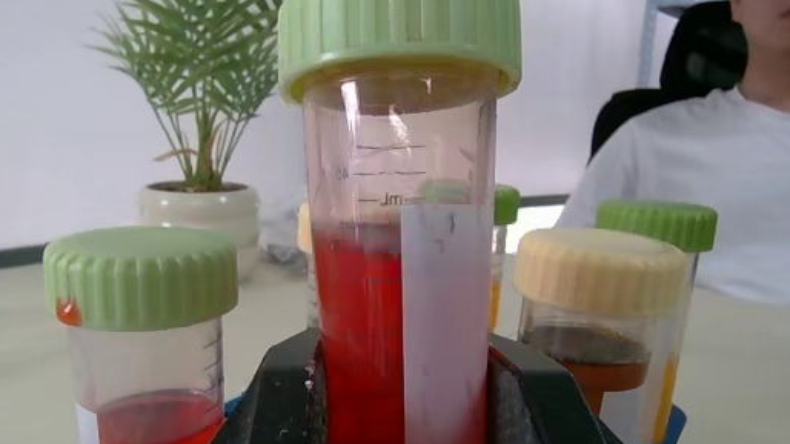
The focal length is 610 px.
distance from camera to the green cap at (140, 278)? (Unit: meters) 0.11 meters
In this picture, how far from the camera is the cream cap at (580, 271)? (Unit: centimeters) 14 centimeters
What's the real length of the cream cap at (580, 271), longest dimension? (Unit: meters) 0.04 meters
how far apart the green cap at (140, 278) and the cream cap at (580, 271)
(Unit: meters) 0.10 meters
